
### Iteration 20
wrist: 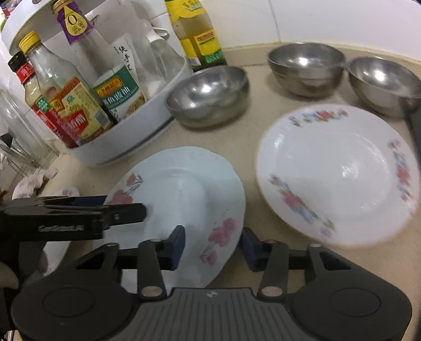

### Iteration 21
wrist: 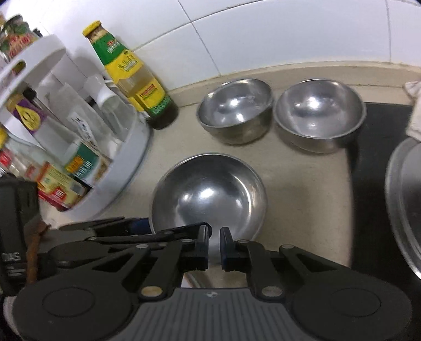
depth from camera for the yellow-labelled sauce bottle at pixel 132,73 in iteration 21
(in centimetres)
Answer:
About 32.1 cm
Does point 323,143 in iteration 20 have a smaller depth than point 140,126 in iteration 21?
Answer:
Yep
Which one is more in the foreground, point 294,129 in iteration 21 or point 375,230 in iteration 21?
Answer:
Point 375,230 in iteration 21
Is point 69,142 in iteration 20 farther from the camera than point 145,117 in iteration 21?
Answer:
Nope
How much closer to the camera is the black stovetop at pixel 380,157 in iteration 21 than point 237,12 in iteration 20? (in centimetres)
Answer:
11.9 cm
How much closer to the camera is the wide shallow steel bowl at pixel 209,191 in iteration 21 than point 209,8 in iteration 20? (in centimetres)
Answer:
11.1 cm
